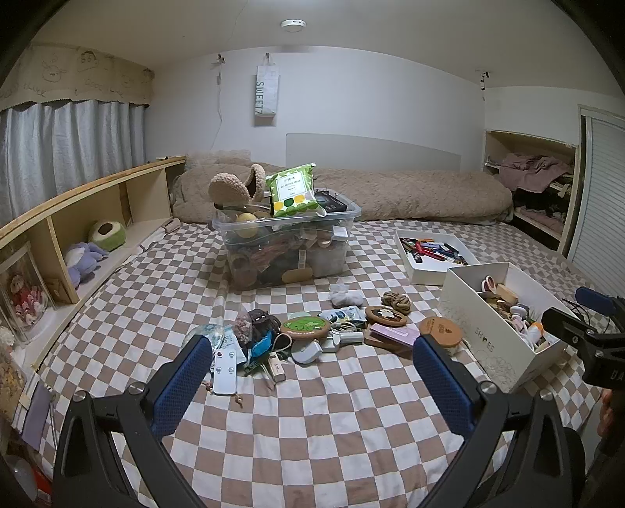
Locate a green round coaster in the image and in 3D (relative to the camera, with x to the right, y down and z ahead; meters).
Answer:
[306, 327], at (-0.008, 0.112, 0.444)

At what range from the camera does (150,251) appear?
73.8 centimetres

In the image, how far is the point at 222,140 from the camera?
3.794 feet

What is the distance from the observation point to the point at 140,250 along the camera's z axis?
28.57 inches

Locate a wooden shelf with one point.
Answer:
(78,242)

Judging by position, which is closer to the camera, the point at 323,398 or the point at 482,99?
the point at 323,398

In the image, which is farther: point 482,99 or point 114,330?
point 482,99

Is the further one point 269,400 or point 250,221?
point 250,221

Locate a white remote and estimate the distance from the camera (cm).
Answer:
(225, 367), 36.3 cm

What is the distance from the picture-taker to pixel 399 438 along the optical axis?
26.4 cm

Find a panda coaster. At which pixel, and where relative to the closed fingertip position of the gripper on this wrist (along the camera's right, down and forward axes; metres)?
[386, 315], offset (0.163, 0.066, 0.361)

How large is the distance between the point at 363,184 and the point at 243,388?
105.0 cm

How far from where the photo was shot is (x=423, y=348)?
0.315 feet

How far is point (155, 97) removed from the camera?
0.946 m

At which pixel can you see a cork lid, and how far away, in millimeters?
(440, 330), 423 millimeters

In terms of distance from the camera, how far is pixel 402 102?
110.7 centimetres

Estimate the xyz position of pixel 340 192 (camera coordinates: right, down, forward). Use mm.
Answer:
(143, -363, 1100)

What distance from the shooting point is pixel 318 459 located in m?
0.243

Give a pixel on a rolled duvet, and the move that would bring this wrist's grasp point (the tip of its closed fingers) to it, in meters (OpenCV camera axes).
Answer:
[410, 192], offset (0.490, -0.406, 0.926)

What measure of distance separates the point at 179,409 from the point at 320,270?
0.615 meters

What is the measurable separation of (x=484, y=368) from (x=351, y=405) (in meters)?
0.283

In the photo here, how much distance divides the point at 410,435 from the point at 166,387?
1.137 ft

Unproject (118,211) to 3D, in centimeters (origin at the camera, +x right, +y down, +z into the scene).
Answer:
(-92.7, -27.2, 86.8)
